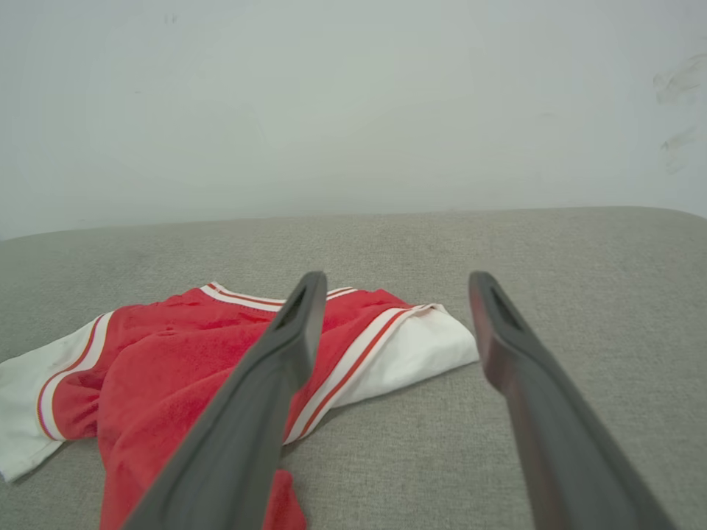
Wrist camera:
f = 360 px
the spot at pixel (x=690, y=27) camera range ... 413 millimeters
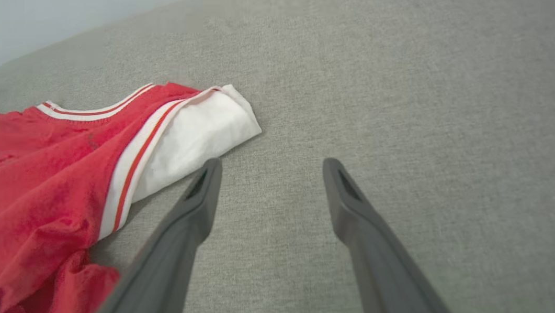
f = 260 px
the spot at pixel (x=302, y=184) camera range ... 178 millimeters
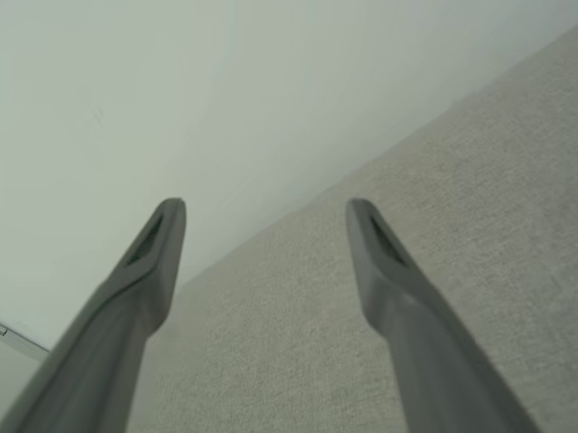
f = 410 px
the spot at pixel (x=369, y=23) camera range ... 510 millimeters
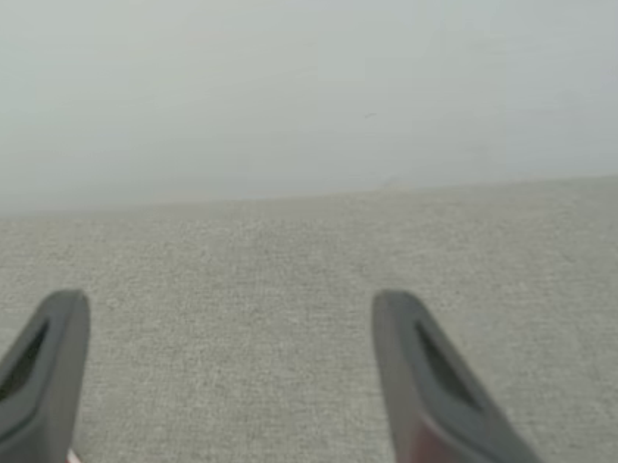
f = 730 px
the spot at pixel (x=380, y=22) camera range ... 574 millimeters
